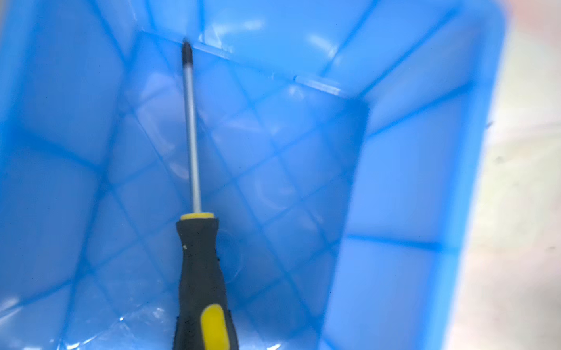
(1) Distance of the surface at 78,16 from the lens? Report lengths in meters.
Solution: 0.08 m
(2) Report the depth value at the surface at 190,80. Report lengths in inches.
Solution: 5 in
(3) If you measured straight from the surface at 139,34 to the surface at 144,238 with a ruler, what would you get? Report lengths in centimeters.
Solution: 9 cm
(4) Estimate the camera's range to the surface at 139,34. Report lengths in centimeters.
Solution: 12 cm
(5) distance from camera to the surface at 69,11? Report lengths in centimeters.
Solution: 7 cm
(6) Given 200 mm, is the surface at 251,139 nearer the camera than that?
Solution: yes
